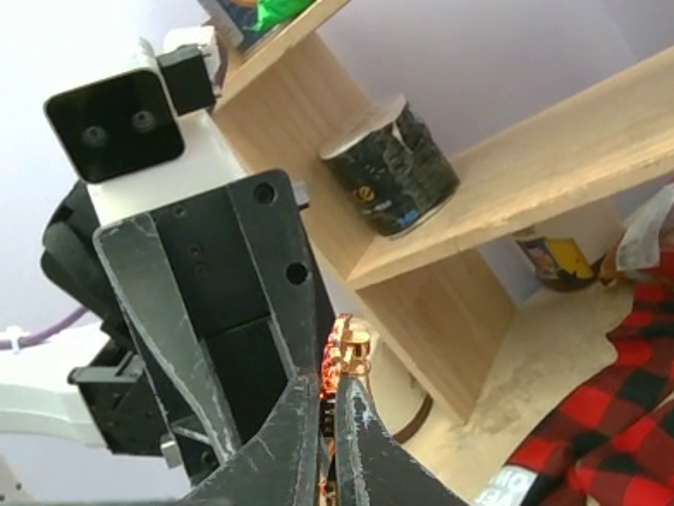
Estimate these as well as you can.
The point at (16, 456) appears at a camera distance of 81.0 centimeters.
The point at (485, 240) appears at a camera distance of 55.4 centimeters.
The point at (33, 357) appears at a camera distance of 39.3 centimeters.
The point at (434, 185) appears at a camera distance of 64.4 centimeters.
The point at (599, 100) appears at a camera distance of 60.6 centimeters.
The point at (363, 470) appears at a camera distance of 8.9 centimeters.
